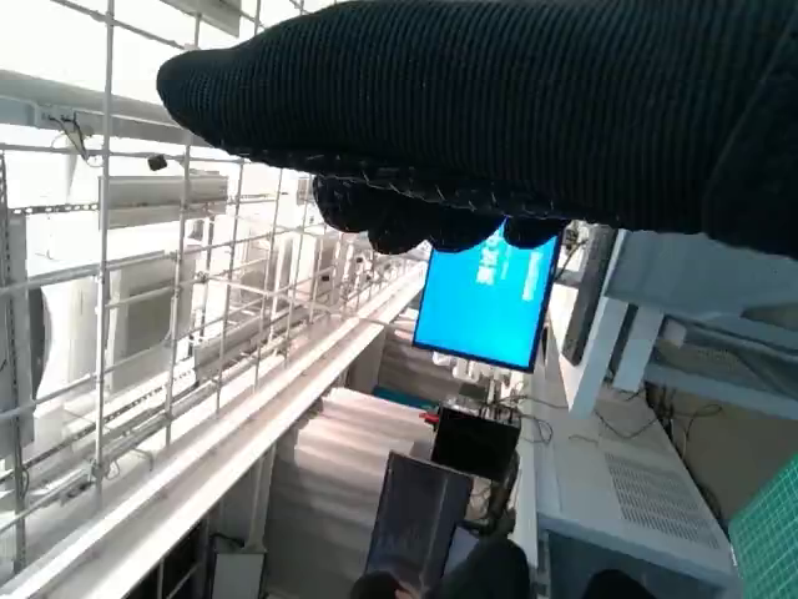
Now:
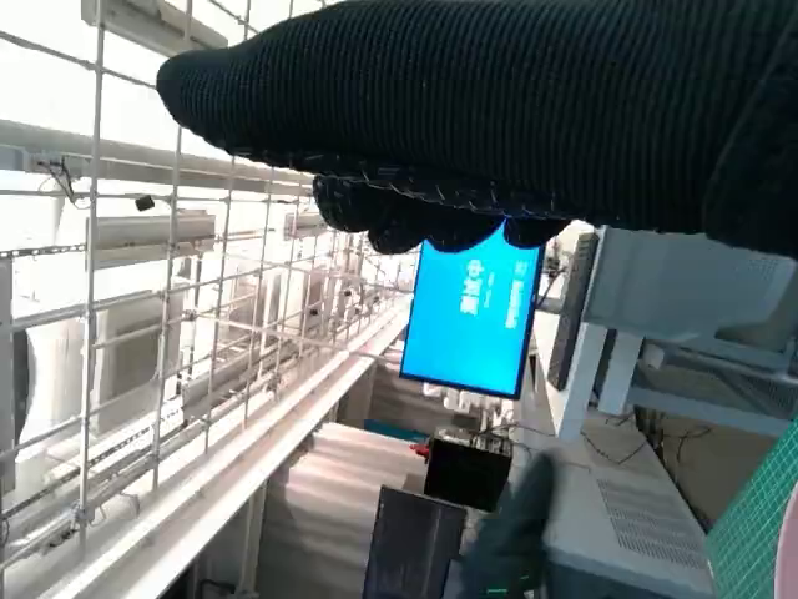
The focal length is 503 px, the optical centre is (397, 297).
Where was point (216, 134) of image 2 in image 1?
on the gripper
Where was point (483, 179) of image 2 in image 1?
on the gripper
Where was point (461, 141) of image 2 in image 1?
on the gripper
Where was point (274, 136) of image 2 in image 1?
on the gripper
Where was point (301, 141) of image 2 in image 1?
on the gripper
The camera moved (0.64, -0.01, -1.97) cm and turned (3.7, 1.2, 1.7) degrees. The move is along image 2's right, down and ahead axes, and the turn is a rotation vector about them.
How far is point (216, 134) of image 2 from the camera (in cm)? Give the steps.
Same point in image 1: it moves with the camera, so can't triangulate
Depth ≈ 7.3 cm
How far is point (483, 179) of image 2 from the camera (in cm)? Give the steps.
Same point in image 1: it moves with the camera, so can't triangulate
Depth ≈ 6.3 cm
